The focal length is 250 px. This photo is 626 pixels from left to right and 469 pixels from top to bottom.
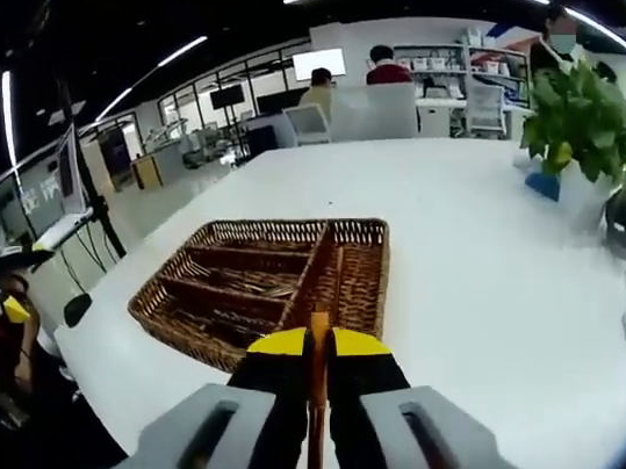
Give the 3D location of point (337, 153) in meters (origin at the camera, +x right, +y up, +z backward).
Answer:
(0.094, 0.309, -0.903)

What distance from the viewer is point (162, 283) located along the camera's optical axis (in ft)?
1.150

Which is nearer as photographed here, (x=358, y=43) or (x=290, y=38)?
(x=358, y=43)

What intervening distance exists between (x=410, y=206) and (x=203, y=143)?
16.634ft

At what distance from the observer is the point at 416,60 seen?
3496 mm

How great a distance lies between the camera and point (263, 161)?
3.328 ft

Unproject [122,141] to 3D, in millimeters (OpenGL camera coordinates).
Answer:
(-4766, 2237, -4401)

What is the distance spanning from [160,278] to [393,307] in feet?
1.163

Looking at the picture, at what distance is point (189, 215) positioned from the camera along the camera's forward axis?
0.659 metres

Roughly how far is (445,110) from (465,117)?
1.397ft

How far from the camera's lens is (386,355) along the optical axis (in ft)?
0.281

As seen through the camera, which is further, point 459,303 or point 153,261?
point 153,261

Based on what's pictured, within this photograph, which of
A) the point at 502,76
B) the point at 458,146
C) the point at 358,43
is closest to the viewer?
the point at 458,146

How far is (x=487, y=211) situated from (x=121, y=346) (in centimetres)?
72.0

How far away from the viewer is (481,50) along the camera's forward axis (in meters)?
2.691

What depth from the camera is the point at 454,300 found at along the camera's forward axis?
27.5 cm

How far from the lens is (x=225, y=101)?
3508 millimetres

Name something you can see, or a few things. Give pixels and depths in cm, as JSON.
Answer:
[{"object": "white table", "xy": [476, 239], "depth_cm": 35.8}]
